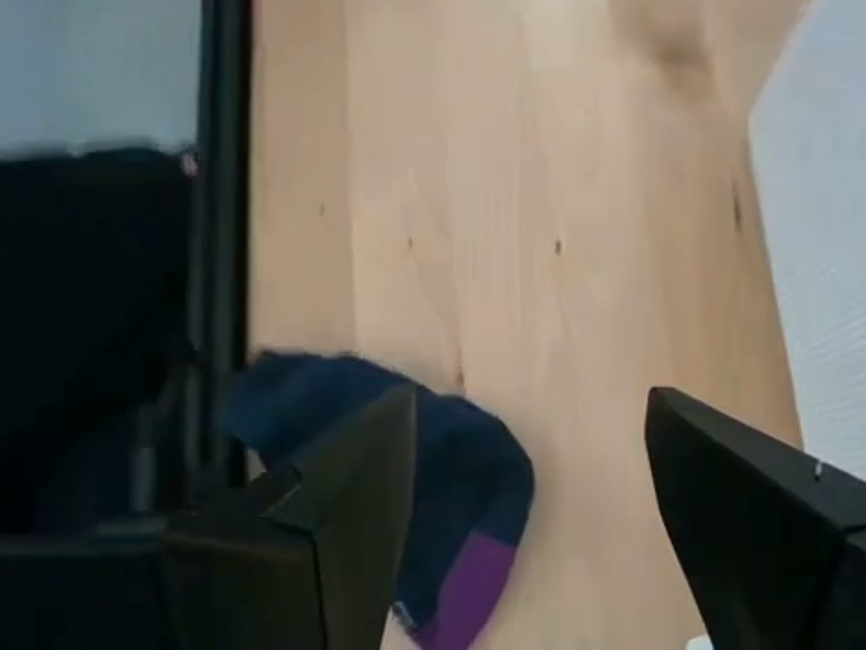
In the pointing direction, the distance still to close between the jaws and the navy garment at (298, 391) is 110 millimetres.
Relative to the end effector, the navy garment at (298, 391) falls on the left.
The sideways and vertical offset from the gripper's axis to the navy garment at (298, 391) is 81 millimetres to the left and 53 millimetres down.
